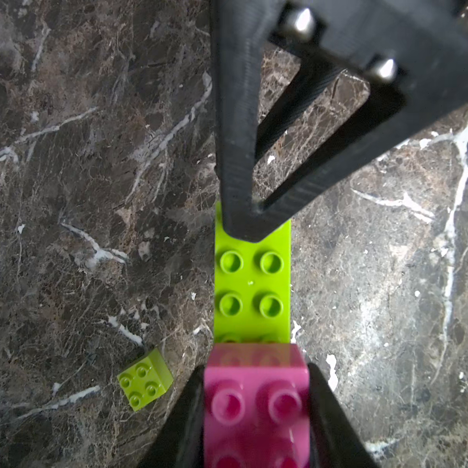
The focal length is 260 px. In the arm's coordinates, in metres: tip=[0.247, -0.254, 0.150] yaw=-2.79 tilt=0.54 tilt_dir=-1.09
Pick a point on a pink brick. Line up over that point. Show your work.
Pink brick: at (255, 376)
Going straight down, the gripper lands at: (262, 298)
Error right in the picture ≈ 0.003 m
Error up in the picture ≈ 0.008 m, after correcting for the viewing angle (in raw pixels, the point is below the landing spot)
Picture right, in the arm's axes = (cos(yaw), sin(yaw)) = (cos(-2.79), sin(-2.79)) = (-0.939, -0.344)
Picture up, in the arm's axes = (-sin(yaw), cos(yaw)) = (0.344, -0.939)
Move = error right × picture right + error up × picture up = 0.003 × (-0.939, -0.344) + 0.008 × (0.344, -0.939) = (0.000, -0.009) m
New position = tip + move = (0.247, -0.254) + (0.000, -0.009) = (0.247, -0.263) m
Length of the move = √(0.000² + (-0.009)²) = 0.009 m
Lined up to begin with (within 0.02 m)? 0.009 < 0.02, so yes
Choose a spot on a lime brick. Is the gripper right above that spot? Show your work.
Lime brick: at (253, 267)
Going straight down, the gripper lands at: (262, 298)
Error right in the picture ≈ 0.000 m
Error up in the picture ≈ 0.036 m
Picture right, in the arm's axes = (cos(yaw), sin(yaw)) = (cos(-2.79), sin(-2.79)) = (-0.939, -0.344)
Picture up, in the arm's axes = (-sin(yaw), cos(yaw)) = (0.344, -0.939)
Move = error right × picture right + error up × picture up = 0.000 × (-0.939, -0.344) + 0.036 × (0.344, -0.939) = (0.012, -0.034) m
New position = tip + move = (0.247, -0.254) + (0.012, -0.034) = (0.259, -0.288) m
Length of the move = √(0.012² + (-0.034)²) = 0.036 m
Lined up (within 0.02 m)? 0.036 ≥ 0.02, so no
